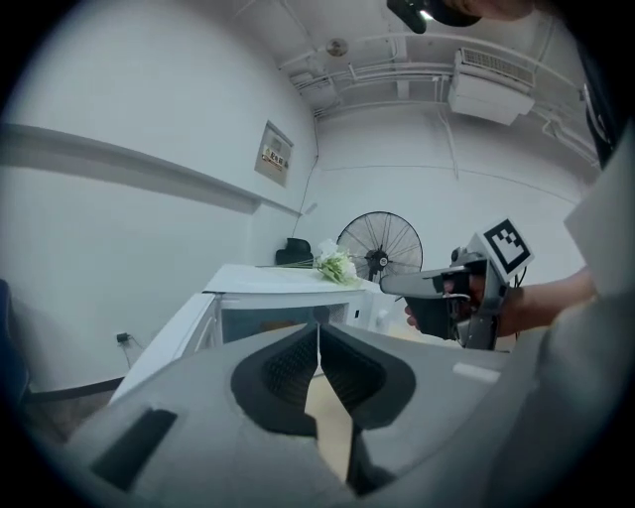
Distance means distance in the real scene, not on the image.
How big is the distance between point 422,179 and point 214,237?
2.093 m

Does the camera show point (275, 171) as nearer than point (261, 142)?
No

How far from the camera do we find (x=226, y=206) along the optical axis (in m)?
1.077

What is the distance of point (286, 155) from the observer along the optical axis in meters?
1.422

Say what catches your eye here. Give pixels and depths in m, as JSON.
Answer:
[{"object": "microwave", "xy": [283, 299], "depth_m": 0.273}]

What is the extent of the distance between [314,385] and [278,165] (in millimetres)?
1646

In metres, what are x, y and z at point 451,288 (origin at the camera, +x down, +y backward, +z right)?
(0.041, -0.133, 0.151)

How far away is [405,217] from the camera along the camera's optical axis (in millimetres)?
1448

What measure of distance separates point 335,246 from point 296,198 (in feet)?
4.769

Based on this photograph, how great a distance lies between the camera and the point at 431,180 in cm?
132.4

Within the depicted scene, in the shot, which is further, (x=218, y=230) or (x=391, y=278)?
(x=218, y=230)

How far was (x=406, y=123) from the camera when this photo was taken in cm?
136.8

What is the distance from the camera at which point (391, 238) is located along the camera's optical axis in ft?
3.774

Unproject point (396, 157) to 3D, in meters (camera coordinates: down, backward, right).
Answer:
(-1.103, -1.465, 0.916)

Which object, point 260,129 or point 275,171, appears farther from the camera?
point 275,171

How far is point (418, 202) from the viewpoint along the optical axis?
54.79 inches

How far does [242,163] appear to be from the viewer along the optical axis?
0.992m

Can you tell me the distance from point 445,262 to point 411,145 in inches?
54.75
